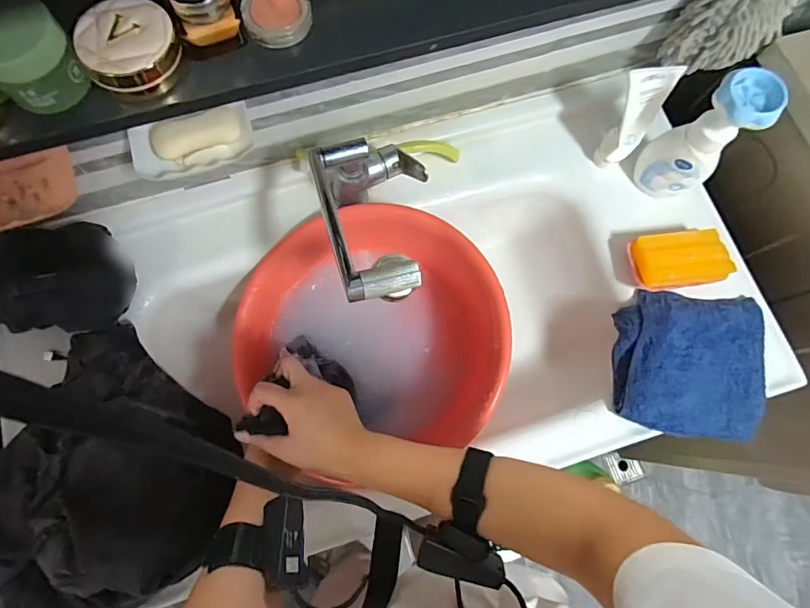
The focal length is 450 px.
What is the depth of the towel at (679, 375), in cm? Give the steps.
Edges: (611, 366), (765, 366)
Actual size ≈ 20.4 cm
Apparent size = 765 - 611 = 154 px
Depth = focal length × actual size / apparent size = 450 × 20.4 / 154 = 59.6 cm
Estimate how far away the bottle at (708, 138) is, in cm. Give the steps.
Edges: (643, 193), (779, 75)
Actual size ≈ 23.3 cm
Apparent size = √((779 - 643)² + (193 - 75)²) = 180 px
Depth = focal length × actual size / apparent size = 450 × 23.3 / 180 = 58.2 cm
